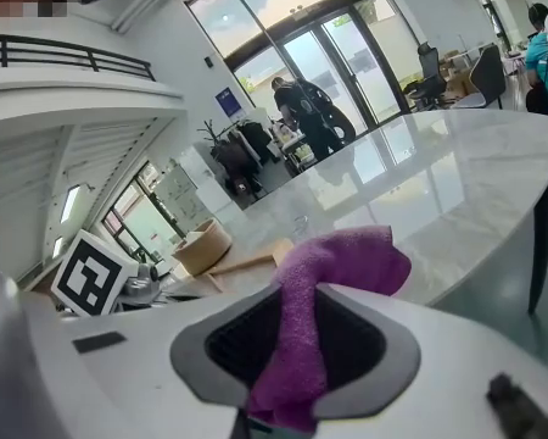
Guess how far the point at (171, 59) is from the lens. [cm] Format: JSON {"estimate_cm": 256}
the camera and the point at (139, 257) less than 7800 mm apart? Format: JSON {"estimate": true}
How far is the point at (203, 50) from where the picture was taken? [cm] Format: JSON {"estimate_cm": 249}
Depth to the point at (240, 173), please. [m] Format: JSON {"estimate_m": 2.73}
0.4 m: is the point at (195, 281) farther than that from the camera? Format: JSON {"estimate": true}
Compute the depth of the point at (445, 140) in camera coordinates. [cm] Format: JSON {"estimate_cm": 29}
